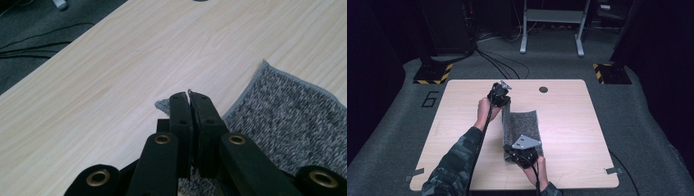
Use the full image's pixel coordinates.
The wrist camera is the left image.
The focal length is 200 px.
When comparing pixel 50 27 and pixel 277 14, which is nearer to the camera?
pixel 277 14

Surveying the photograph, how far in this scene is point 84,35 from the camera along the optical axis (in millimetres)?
311

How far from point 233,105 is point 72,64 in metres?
0.234

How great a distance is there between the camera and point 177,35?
0.919 feet

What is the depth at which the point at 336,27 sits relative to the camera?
9.66 inches

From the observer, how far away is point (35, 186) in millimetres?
219

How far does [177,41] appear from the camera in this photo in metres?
0.276

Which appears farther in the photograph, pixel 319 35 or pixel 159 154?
pixel 319 35

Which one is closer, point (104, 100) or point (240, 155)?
point (240, 155)

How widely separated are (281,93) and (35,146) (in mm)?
300

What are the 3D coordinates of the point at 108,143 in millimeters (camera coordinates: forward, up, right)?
(227, -53, -76)

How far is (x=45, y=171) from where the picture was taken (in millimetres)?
224

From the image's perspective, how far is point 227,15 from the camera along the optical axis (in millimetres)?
281

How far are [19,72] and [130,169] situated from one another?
1490 millimetres

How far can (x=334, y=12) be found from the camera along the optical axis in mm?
256

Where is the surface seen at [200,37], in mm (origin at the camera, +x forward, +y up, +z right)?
(272, 84, 37)

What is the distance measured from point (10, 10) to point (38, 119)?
5.829ft

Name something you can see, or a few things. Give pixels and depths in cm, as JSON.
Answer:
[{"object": "grey cloth", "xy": [296, 122], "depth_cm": 20.5}]
